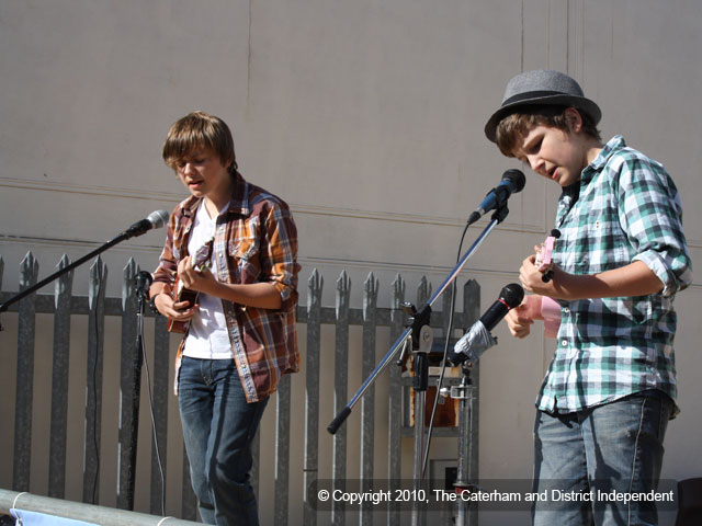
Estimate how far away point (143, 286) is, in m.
3.553
